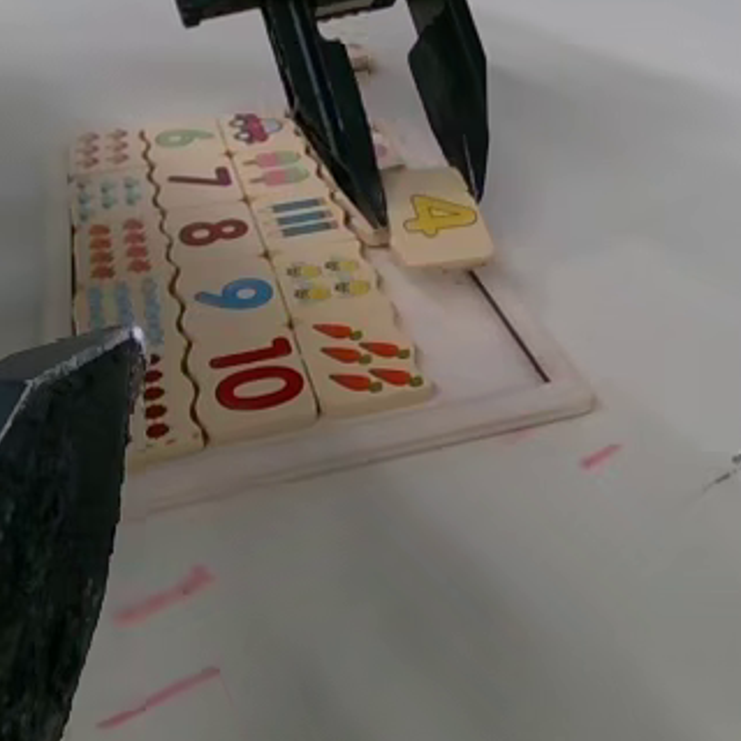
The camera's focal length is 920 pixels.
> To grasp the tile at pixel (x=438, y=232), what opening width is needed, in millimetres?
27 mm
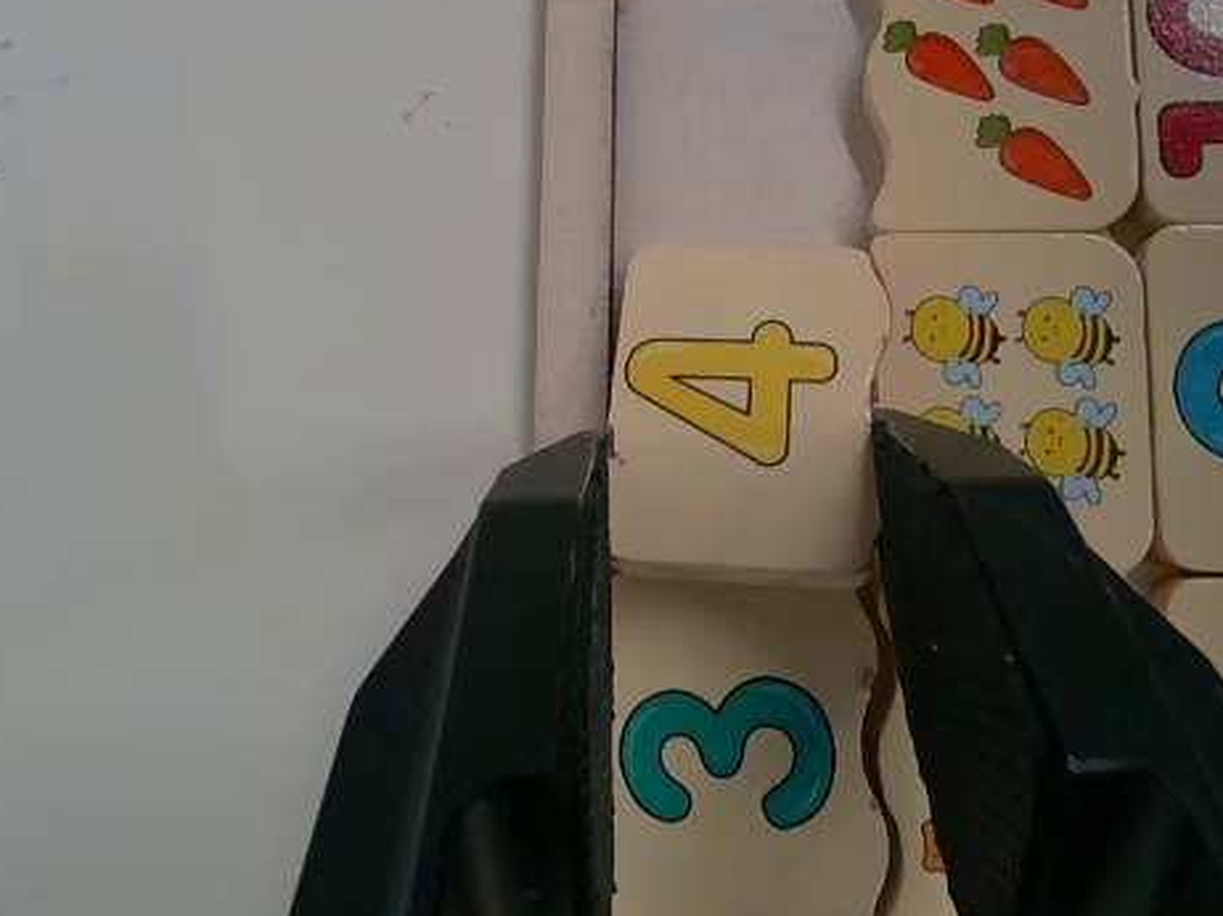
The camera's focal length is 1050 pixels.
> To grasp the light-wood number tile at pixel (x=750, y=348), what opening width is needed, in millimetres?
26 mm
